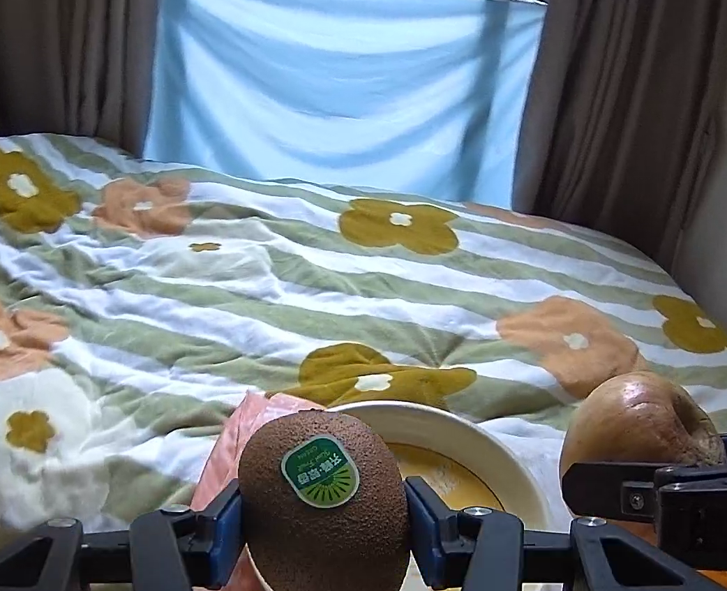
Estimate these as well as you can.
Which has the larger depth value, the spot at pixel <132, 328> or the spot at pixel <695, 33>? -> The spot at pixel <695, 33>
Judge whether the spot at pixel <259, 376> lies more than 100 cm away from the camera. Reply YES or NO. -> NO
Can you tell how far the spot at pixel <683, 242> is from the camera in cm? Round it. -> 139 cm
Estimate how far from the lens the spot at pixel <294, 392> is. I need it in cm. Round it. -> 71 cm
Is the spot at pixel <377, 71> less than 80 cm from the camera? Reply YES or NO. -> NO
